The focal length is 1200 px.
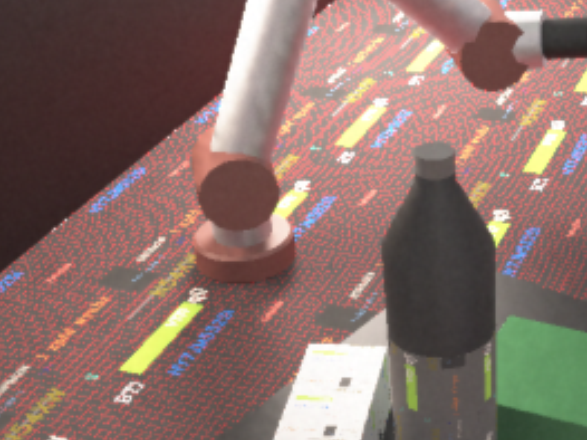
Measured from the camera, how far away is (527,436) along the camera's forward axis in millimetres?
1034

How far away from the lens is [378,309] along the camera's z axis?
1.269 metres

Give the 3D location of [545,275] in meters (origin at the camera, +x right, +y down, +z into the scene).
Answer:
(0.275, 0.060, 1.294)

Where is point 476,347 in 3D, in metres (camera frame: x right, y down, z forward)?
(0.141, 0.099, 0.923)

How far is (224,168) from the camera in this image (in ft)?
4.187

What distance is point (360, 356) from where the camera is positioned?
1.081 m

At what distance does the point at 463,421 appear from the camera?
37.46 inches

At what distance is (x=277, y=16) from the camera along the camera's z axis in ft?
4.011

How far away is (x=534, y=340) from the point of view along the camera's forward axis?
43.71 inches

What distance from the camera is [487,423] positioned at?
97.0 centimetres

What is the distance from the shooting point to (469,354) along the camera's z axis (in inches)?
36.30
